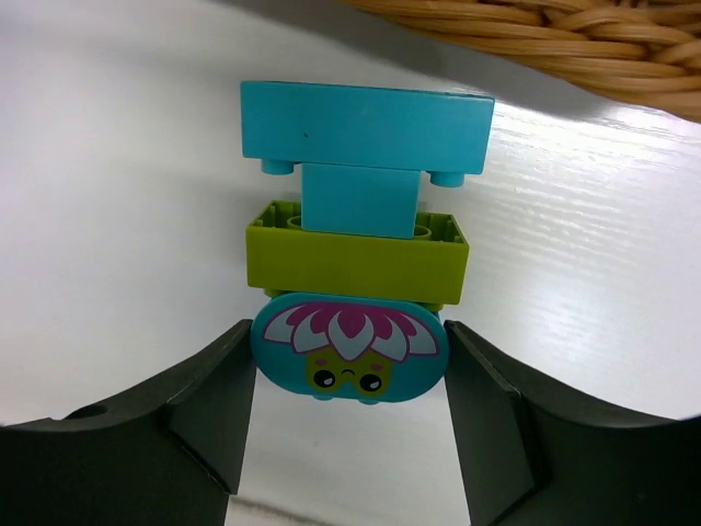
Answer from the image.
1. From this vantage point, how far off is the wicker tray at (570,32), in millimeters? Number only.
92
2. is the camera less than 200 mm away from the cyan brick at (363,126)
Yes.
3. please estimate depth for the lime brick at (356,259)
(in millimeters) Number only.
124
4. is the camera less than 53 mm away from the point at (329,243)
No.
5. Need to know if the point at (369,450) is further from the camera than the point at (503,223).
Yes.
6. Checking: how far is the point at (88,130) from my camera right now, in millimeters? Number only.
175
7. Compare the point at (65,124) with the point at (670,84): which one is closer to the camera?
point at (670,84)
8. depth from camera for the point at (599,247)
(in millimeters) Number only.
164
